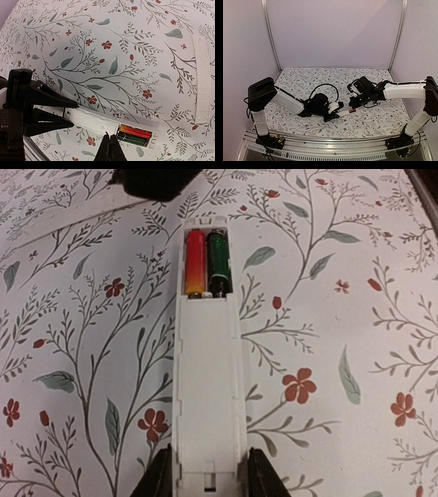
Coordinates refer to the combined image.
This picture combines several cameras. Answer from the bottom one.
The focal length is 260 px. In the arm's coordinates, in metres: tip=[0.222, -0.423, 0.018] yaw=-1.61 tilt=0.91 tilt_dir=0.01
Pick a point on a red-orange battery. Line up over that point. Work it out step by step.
Red-orange battery: at (195, 262)
Going straight down, the gripper lands at: (210, 460)
Offset right in the image ≈ -0.008 m
Offset up in the image ≈ 0.093 m
Image right, in the arm's axes = (cos(yaw), sin(yaw)) = (cos(-1.61), sin(-1.61)) = (-0.039, -0.999)
Image up, in the arm's axes = (-sin(yaw), cos(yaw)) = (0.999, -0.039)
Move = offset right * image right + offset up * image up = -0.008 * (-0.039, -0.999) + 0.093 * (0.999, -0.039) = (0.093, 0.004) m
Goal = tip + move = (0.222, -0.423) + (0.093, 0.004) = (0.315, -0.419) m
Distance to move = sqrt(0.093^2 + 0.004^2) = 0.093 m
Already lined up (within 0.02 m)? 0.093 >= 0.02, so no
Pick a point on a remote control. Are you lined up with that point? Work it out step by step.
Remote control: at (206, 401)
Going straight down, the gripper lands at: (210, 460)
Offset right in the image ≈ -0.002 m
Offset up in the image ≈ 0.023 m
Image right, in the arm's axes = (cos(yaw), sin(yaw)) = (cos(-1.61), sin(-1.61)) = (-0.039, -0.999)
Image up, in the arm's axes = (-sin(yaw), cos(yaw)) = (0.999, -0.039)
Move = offset right * image right + offset up * image up = -0.002 * (-0.039, -0.999) + 0.023 * (0.999, -0.039) = (0.023, 0.001) m
Goal = tip + move = (0.222, -0.423) + (0.023, 0.001) = (0.245, -0.422) m
Distance to move = sqrt(0.023^2 + 0.001^2) = 0.023 m
Lined up (within 0.02 m)? 0.023 >= 0.02, so no
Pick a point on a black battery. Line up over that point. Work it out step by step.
Black battery: at (219, 262)
Going straight down, the gripper lands at: (210, 460)
Offset right in the image ≈ 0.004 m
Offset up in the image ≈ 0.092 m
Image right, in the arm's axes = (cos(yaw), sin(yaw)) = (cos(-1.61), sin(-1.61)) = (-0.039, -0.999)
Image up, in the arm's axes = (-sin(yaw), cos(yaw)) = (0.999, -0.039)
Move = offset right * image right + offset up * image up = 0.004 * (-0.039, -0.999) + 0.092 * (0.999, -0.039) = (0.092, -0.008) m
Goal = tip + move = (0.222, -0.423) + (0.092, -0.008) = (0.314, -0.431) m
Distance to move = sqrt(0.092^2 + (-0.008)^2) = 0.092 m
Already lined up (within 0.02 m)? 0.092 >= 0.02, so no
